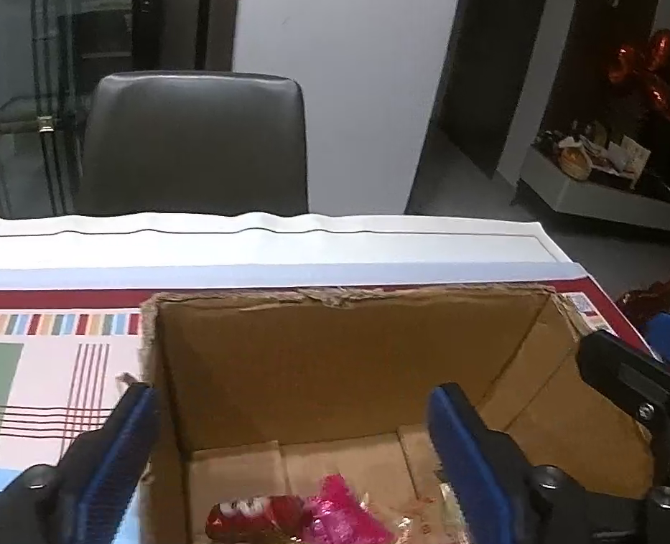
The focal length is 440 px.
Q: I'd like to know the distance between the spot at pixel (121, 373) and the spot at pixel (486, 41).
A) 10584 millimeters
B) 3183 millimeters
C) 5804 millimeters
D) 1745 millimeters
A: B)
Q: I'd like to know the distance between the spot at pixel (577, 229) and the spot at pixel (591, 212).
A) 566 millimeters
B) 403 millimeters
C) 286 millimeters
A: C)
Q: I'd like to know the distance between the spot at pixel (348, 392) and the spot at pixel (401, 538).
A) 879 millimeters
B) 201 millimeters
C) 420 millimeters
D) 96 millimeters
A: D)
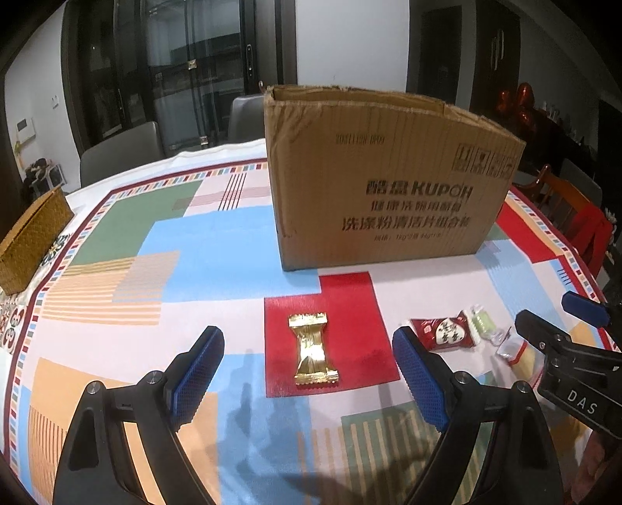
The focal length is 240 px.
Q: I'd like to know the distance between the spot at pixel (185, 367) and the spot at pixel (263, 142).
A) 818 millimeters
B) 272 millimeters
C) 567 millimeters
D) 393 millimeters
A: C)
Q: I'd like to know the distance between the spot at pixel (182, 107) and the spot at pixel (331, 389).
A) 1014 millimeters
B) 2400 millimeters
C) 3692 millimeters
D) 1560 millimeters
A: D)
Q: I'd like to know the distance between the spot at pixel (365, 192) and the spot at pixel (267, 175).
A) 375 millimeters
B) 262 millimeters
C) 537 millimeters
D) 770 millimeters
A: B)
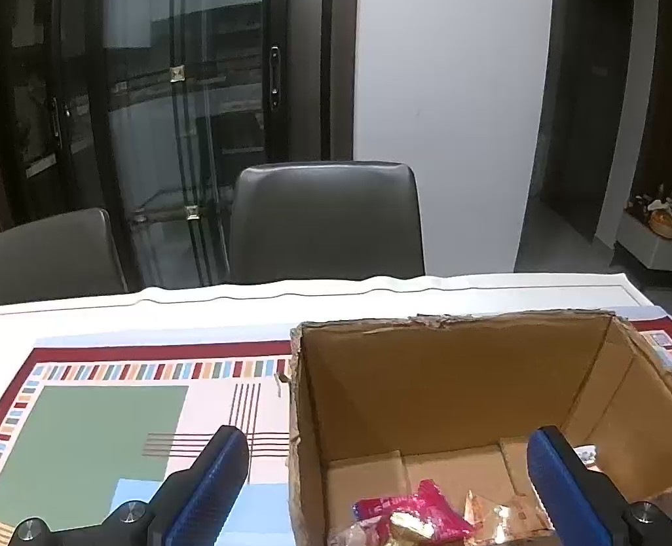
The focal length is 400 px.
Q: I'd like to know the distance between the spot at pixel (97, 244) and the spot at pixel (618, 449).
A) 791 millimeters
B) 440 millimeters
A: A)
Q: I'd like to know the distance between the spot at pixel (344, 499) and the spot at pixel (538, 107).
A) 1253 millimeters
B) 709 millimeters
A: A)
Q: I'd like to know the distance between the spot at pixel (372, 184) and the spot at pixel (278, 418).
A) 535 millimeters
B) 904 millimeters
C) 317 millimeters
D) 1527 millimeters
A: A)
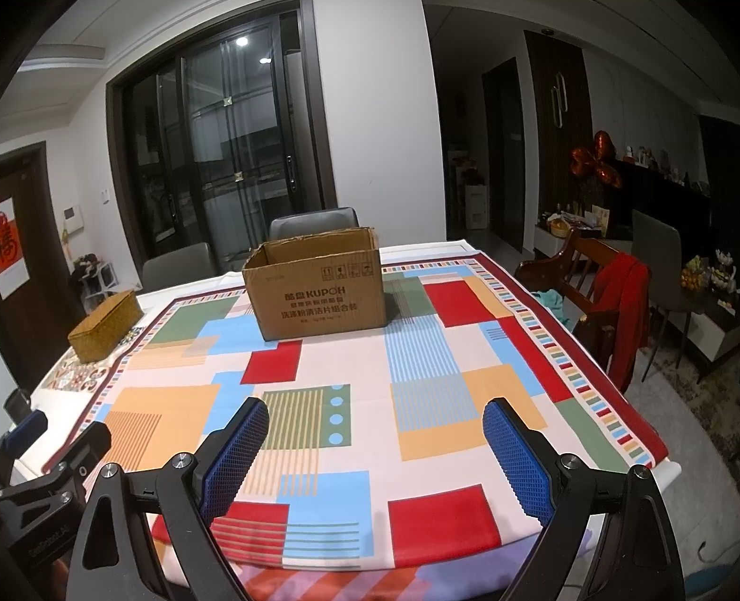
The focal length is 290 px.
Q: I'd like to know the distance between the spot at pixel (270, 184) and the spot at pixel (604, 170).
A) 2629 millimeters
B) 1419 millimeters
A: A)
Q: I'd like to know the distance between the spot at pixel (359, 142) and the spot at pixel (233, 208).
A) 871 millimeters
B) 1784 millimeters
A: A)
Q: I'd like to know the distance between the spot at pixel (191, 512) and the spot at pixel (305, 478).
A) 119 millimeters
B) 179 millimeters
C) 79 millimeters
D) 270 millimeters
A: D)
